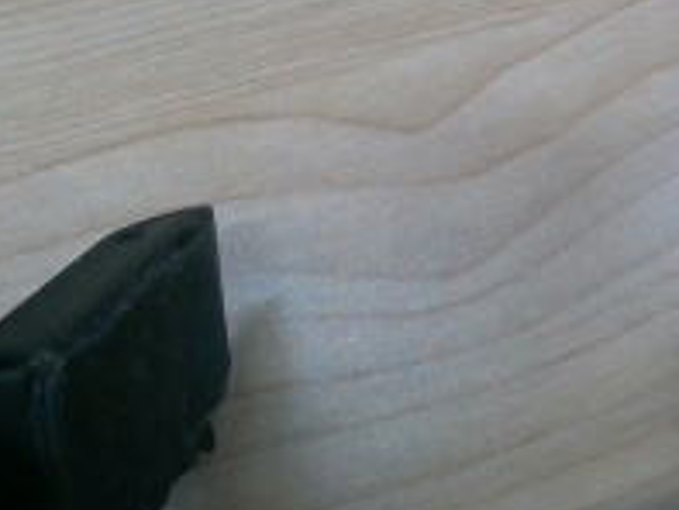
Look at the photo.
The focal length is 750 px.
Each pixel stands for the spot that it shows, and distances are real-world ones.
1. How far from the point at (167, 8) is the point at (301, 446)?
9.2 centimetres
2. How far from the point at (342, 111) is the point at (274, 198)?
2.1 centimetres
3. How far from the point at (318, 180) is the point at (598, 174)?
5.1 centimetres
